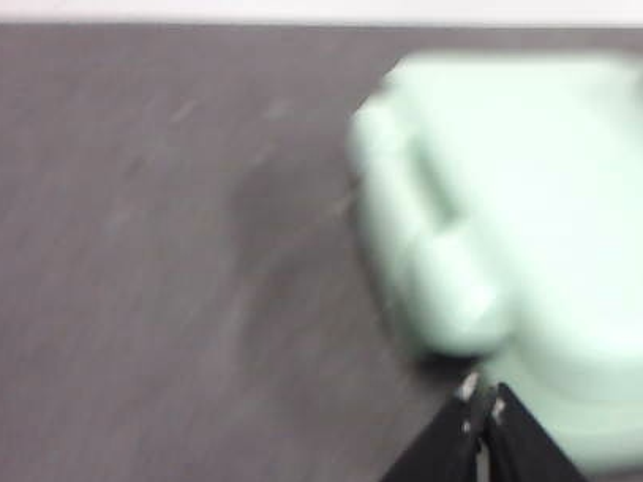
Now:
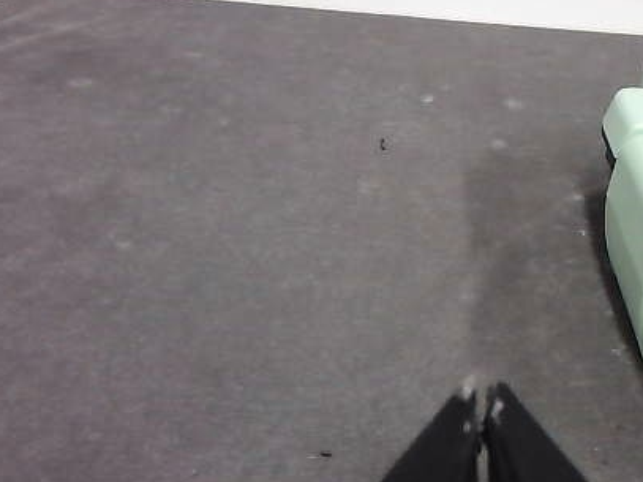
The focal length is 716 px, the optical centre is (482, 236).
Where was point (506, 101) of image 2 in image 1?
[265, 110]
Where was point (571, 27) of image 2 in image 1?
[329, 25]
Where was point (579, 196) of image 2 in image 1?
[344, 206]
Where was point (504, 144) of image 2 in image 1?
[265, 158]
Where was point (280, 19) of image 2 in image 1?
[2, 35]
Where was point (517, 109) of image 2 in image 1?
[276, 118]
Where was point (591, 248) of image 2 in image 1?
[357, 257]
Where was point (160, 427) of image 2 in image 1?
out of view
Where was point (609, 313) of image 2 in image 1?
[376, 318]
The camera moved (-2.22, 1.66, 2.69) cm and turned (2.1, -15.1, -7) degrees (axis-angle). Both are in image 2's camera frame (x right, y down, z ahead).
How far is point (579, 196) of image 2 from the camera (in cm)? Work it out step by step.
Same point in image 1: (344, 206)
Lens distortion: small
Without the rotation = (344, 206) rotated by (-2.1, 15.1, 7) degrees = (537, 228)
Shift in x = 537 − 579 = -42 px
Pixels from centre = 537 − 482 = 55 px
Depth = (focal length × move right − pixels from centre × move ahead) / shift = (716 × (-2.22) − 55 × 2.69) / (-42) = (-1589.52 − 147.95) / (-42) = -1737.47 / (-42) = 41.4 cm
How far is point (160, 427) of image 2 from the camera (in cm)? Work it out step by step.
Same point in image 1: out of view, so can't triangulate
Depth by eye ≈ 25.7 cm
